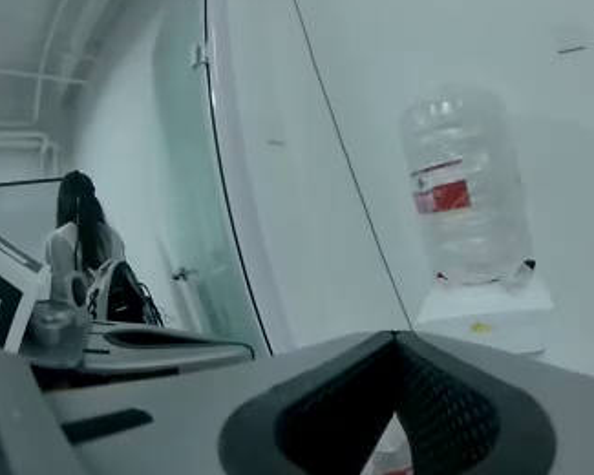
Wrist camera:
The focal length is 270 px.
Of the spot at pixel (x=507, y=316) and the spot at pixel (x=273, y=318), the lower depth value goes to the spot at pixel (x=507, y=316).
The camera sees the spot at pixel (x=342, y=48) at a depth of 78.0cm.
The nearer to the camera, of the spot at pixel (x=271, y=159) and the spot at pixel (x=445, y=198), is the spot at pixel (x=445, y=198).
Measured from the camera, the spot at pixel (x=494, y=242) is 45.9cm away.
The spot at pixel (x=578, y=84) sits 39.1cm from the camera.
